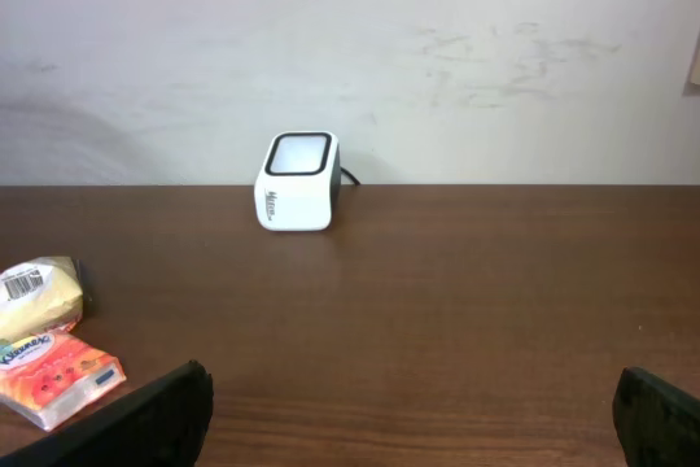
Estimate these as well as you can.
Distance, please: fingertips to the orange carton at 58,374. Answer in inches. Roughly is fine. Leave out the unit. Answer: 12
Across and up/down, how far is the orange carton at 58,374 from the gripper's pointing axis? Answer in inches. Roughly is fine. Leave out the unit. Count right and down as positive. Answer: [-10, 5]
